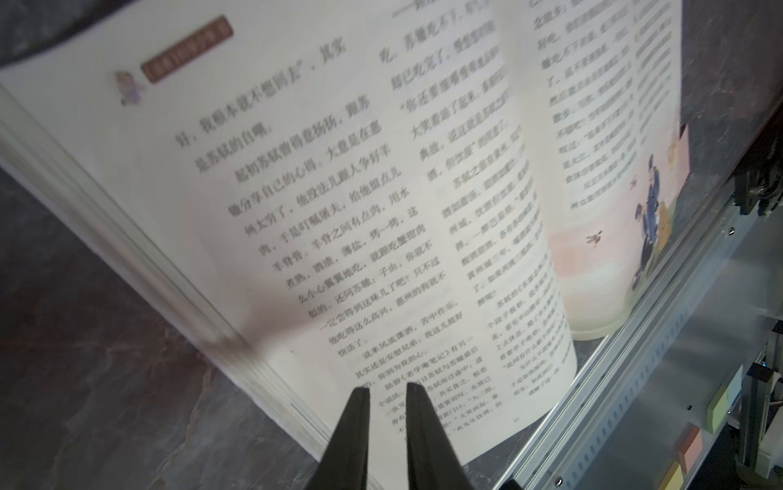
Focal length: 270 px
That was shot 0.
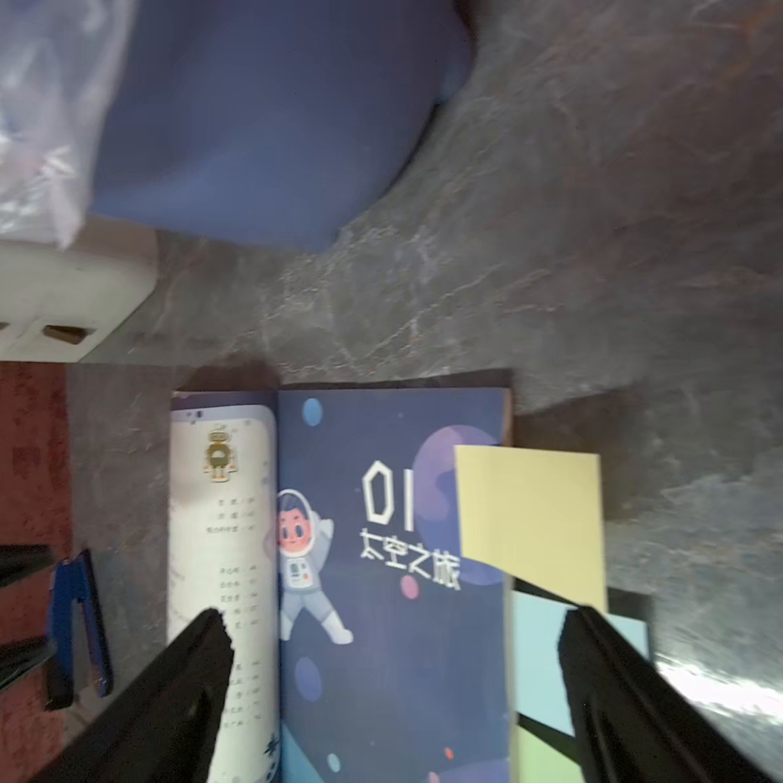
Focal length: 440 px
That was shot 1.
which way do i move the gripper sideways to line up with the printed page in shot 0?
Right
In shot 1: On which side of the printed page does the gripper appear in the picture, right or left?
Right
